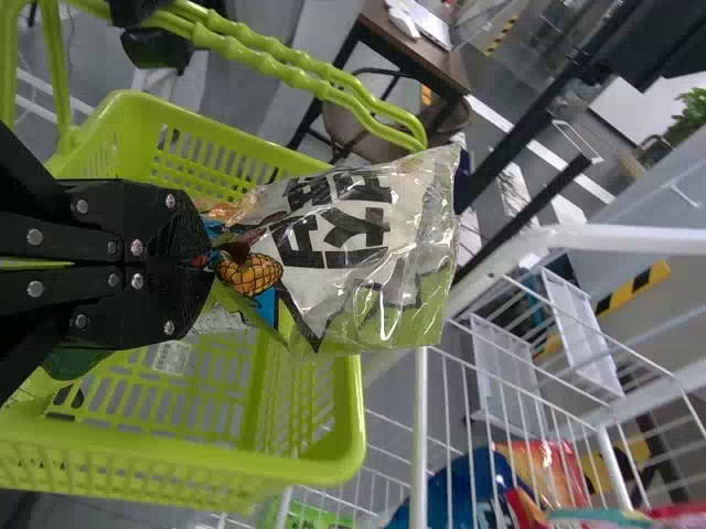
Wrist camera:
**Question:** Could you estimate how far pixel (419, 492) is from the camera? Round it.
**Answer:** Approximately 0.3 m.

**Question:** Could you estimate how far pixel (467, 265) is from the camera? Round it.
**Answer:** Approximately 2.2 m.

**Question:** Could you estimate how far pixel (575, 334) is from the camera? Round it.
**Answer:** Approximately 1.6 m.

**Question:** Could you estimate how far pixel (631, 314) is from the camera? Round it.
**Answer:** Approximately 1.8 m.

